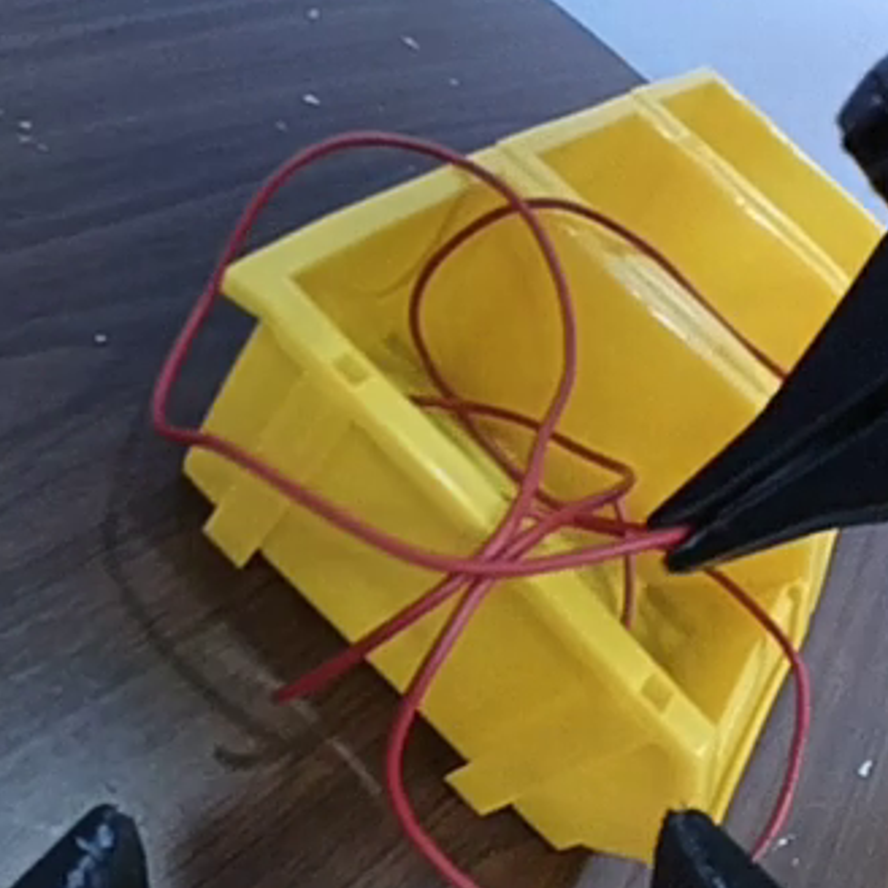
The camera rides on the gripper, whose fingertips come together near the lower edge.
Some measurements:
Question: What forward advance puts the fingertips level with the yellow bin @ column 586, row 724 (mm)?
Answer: ~71 millimeters.

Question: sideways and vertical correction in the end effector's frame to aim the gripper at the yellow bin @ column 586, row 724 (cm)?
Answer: 4.0 centimeters right, then 5.1 centimeters down.

